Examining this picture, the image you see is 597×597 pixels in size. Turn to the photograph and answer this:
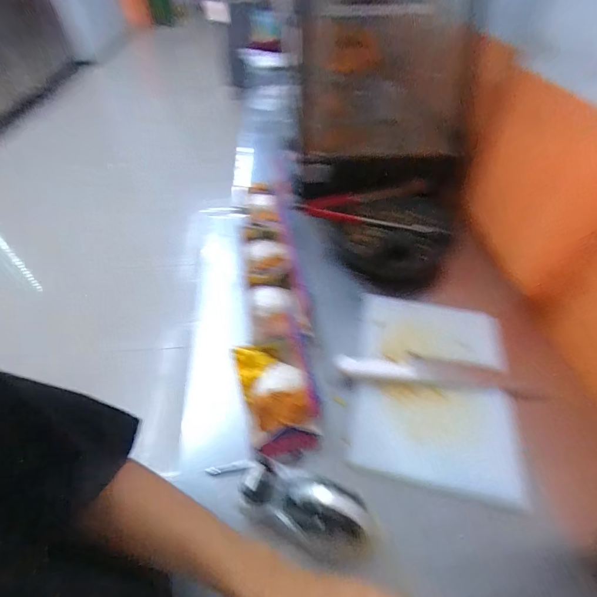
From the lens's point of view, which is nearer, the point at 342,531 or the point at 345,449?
the point at 342,531

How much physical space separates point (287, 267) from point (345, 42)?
0.552m

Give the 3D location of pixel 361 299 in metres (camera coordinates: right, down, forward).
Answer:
(0.137, 0.002, 0.732)

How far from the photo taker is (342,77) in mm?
864

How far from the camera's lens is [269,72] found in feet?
5.402

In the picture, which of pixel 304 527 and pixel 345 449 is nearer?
pixel 304 527

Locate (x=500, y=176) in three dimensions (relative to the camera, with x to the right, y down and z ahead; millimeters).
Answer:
(482, -290, 804)

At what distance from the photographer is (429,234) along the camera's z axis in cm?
78.3

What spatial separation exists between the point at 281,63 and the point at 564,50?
4.176 ft

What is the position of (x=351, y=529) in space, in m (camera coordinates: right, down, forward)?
(0.059, 0.258, 0.377)

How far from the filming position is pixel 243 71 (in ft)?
6.263

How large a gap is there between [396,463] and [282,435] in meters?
0.188

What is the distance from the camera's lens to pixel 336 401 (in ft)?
1.908

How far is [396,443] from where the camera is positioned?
21.49 inches

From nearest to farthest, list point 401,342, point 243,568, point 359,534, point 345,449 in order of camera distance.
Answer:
1. point 243,568
2. point 359,534
3. point 345,449
4. point 401,342

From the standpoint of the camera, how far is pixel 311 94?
3.394 ft

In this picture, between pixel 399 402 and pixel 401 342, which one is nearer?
pixel 399 402

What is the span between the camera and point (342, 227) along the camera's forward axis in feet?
2.614

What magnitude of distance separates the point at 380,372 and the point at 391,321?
13.8cm

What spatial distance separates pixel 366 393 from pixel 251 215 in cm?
55.5

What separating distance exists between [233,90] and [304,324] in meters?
2.152

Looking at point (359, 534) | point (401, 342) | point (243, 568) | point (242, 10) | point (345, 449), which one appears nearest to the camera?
point (243, 568)

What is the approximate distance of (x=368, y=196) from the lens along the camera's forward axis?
87.3 centimetres
